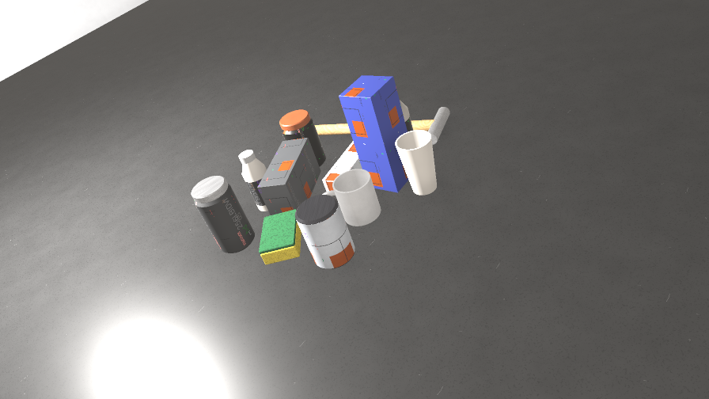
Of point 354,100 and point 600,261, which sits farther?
point 354,100

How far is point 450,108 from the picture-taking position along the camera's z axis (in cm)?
121.9

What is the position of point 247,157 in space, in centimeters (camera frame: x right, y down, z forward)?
(-20.8, -8.1, 103.2)

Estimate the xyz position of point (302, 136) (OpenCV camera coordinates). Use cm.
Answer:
(-10.9, -13.2, 111.8)

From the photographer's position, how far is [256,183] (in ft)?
3.46

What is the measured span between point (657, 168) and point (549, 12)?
77.6 cm

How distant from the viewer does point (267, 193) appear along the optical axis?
1013mm

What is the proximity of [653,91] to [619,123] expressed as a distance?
126 mm

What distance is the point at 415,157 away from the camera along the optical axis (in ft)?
3.07

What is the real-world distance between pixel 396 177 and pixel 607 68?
55.8 cm

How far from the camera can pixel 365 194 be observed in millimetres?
941

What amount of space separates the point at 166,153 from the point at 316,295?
0.80m

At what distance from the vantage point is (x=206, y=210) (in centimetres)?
94.7

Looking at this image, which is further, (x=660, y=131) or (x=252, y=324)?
(x=660, y=131)

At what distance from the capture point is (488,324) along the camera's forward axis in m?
0.73

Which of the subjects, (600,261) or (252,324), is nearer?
(600,261)

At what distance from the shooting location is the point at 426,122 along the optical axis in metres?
1.15
